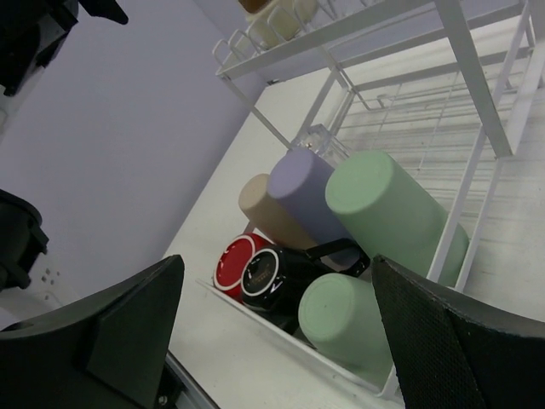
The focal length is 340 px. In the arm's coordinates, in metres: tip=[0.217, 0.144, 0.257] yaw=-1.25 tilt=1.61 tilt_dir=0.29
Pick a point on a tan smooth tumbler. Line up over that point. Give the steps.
Tan smooth tumbler: pixel (260, 208)
Where the gripper would land: (465, 377)
Error right in the image ≈ -0.119 m
Error up in the image ≈ 0.173 m
Image right, in the arm's axes = (cos(yaw), sin(yaw)) = (cos(-1.25), sin(-1.25)) = (0.315, -0.949)
Image up, in the arm's axes = (-sin(yaw), cos(yaw)) = (0.949, 0.315)
Move = error right * image right + error up * image up = -0.119 * (0.315, -0.949) + 0.173 * (0.949, 0.315) = (0.127, 0.167) m
Goal = tip + move = (0.217, 0.144) + (0.127, 0.167) = (0.344, 0.311) m
Distance to move = sqrt(0.127^2 + 0.167^2) = 0.210 m
Lined up already (within 0.02 m)? 0.210 >= 0.02, so no
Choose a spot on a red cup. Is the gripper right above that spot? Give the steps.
Red cup: pixel (247, 244)
Where the gripper would land: (465, 377)
Error right in the image ≈ -0.150 m
Error up in the image ≈ 0.144 m
Image right, in the arm's axes = (cos(yaw), sin(yaw)) = (cos(-1.25), sin(-1.25)) = (0.315, -0.949)
Image up, in the arm's axes = (-sin(yaw), cos(yaw)) = (0.949, 0.315)
Move = error right * image right + error up * image up = -0.150 * (0.315, -0.949) + 0.144 * (0.949, 0.315) = (0.089, 0.188) m
Goal = tip + move = (0.217, 0.144) + (0.089, 0.188) = (0.306, 0.332) m
Distance to move = sqrt(0.089^2 + 0.188^2) = 0.208 m
Lined up (within 0.02 m)? 0.208 >= 0.02, so no
